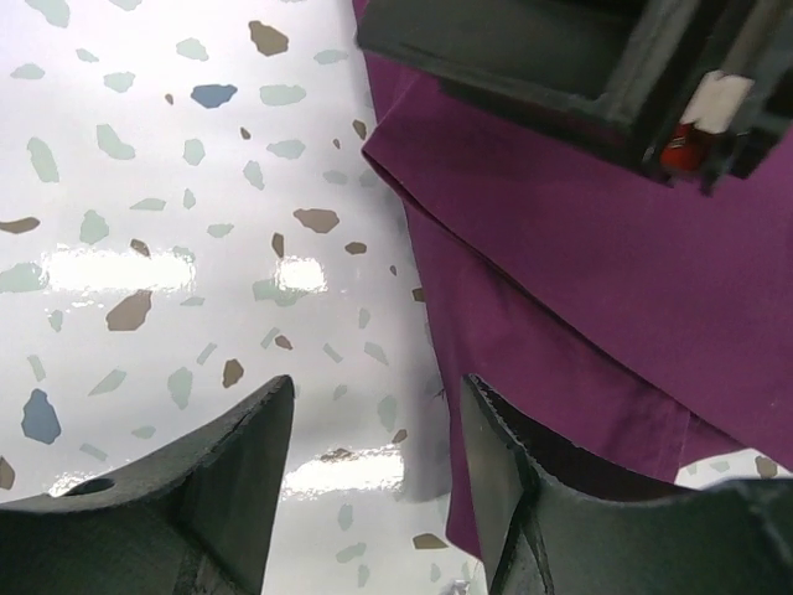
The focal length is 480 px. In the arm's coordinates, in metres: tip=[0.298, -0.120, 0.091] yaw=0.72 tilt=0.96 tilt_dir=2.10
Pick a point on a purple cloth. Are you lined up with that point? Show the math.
Purple cloth: at (621, 303)
Where the gripper would land if it went straight down: (338, 369)
Error right in the image ≈ 0.119 m
Error up in the image ≈ 0.030 m
Image right, in the arm's axes = (cos(yaw), sin(yaw)) = (cos(0.72), sin(0.72)) = (0.752, 0.659)
Image up, in the arm's axes = (-sin(yaw), cos(yaw)) = (-0.659, 0.752)
Move = error right * image right + error up * image up = 0.119 * (0.752, 0.659) + 0.030 * (-0.659, 0.752) = (0.070, 0.101) m
New position = tip + move = (0.298, -0.120) + (0.070, 0.101) = (0.368, -0.019) m
Length of the move = sqrt(0.070^2 + 0.101^2) = 0.123 m
Lined up (within 0.02 m)? 0.123 >= 0.02, so no
